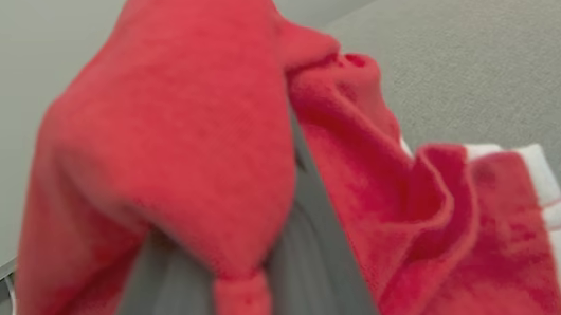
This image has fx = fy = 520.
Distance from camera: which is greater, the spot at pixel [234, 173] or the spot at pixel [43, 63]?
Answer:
the spot at pixel [43, 63]
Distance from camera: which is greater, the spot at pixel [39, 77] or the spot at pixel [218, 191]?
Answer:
the spot at pixel [39, 77]
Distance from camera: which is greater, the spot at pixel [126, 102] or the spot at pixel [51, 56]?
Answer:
the spot at pixel [51, 56]
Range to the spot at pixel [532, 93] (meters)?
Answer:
approximately 0.490 m
